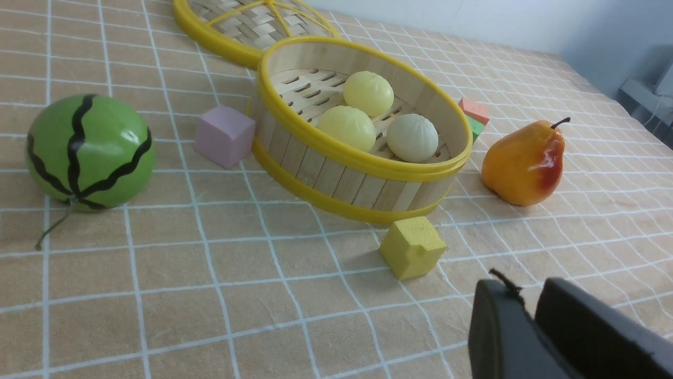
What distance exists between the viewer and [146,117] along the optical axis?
1.374 feet

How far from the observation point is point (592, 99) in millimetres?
942

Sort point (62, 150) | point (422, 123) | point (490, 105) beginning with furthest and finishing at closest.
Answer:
1. point (490, 105)
2. point (422, 123)
3. point (62, 150)

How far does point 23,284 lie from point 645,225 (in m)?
0.658

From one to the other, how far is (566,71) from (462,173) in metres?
0.650

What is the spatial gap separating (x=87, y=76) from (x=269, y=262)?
0.824 ft

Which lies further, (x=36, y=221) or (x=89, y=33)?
(x=89, y=33)

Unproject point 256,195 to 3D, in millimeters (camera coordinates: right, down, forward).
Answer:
(-69, 0, 394)

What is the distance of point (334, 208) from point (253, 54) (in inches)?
9.16

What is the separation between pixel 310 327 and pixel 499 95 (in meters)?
0.594

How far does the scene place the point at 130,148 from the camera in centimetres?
29.6

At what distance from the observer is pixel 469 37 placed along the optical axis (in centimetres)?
95.4

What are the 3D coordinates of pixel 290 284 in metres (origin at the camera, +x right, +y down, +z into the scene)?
(-0.035, 0.064, 0.339)

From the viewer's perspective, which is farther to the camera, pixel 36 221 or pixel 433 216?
pixel 433 216

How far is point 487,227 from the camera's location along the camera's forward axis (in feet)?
1.545

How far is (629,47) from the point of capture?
1.177m

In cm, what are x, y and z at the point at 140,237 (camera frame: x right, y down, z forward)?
(-13.4, 2.8, 32.2)

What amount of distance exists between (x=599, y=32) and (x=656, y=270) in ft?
2.519

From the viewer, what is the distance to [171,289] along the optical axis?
300mm

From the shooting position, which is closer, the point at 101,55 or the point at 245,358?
the point at 245,358

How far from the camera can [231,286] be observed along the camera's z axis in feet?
1.044

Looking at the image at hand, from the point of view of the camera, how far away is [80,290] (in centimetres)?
27.8

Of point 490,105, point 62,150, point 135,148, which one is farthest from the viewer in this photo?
point 490,105
